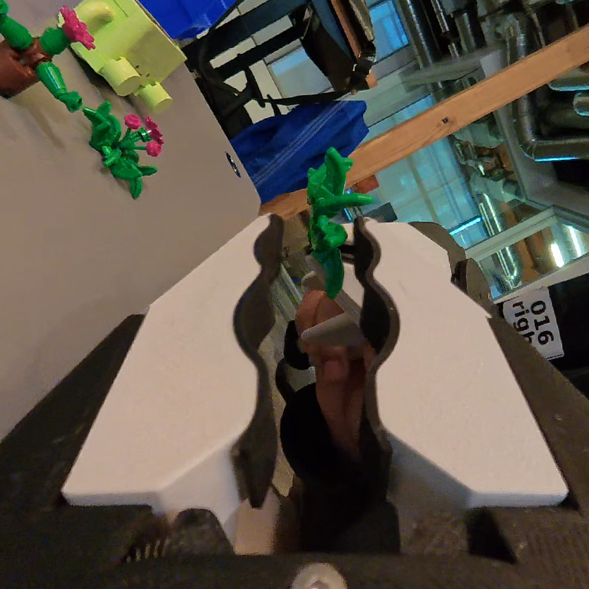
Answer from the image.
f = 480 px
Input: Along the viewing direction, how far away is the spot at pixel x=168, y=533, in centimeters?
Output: 6.8cm
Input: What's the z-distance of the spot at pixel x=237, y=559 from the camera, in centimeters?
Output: 5.5cm
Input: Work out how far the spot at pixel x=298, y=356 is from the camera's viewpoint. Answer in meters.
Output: 0.288m
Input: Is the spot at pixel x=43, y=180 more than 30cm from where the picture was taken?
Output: No
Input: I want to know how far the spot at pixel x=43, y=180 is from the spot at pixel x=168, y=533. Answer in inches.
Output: 5.8in
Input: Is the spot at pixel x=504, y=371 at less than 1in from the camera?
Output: No
